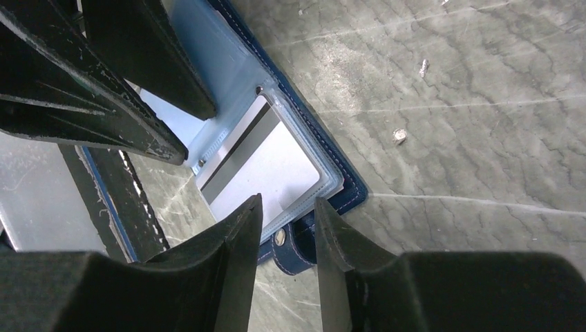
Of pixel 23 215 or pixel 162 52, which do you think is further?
pixel 23 215

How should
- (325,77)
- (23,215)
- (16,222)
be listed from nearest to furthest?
(325,77) → (23,215) → (16,222)

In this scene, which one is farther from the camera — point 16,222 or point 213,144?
point 16,222

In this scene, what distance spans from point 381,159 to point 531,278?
11.1cm

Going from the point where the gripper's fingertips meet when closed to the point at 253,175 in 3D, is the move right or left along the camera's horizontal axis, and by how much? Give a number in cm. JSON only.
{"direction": "left", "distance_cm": 1.9}

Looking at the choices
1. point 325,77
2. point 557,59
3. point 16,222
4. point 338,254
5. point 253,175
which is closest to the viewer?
point 338,254

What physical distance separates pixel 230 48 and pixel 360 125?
3.16 inches

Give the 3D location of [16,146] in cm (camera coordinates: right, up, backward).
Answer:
(-39.8, 2.5, -41.9)

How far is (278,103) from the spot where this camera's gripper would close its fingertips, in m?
0.05

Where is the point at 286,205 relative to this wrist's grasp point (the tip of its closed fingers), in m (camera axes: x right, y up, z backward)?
(-0.001, -0.003, -0.010)

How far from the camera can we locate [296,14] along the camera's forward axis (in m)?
0.14

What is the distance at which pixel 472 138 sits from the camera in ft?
0.39

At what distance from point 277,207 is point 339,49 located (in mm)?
86

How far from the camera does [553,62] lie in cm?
9.9

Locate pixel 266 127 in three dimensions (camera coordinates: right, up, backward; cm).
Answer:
(-1.7, 1.9, -15.6)

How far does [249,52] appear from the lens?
157mm

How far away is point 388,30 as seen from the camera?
0.408 ft

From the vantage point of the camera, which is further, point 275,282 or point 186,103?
point 275,282

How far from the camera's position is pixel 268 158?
0.523 ft

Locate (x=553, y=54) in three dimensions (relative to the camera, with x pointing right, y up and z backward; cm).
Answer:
(8.5, 3.7, -9.9)

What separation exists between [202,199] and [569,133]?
189mm

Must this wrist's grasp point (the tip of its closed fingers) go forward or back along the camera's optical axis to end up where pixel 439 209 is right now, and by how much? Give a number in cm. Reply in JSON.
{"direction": "back", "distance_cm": 1.8}

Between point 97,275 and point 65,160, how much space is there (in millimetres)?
386

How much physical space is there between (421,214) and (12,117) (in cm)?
19.0

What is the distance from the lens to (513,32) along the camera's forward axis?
103 mm

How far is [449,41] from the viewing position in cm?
11.4

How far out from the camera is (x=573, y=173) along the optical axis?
10.4cm
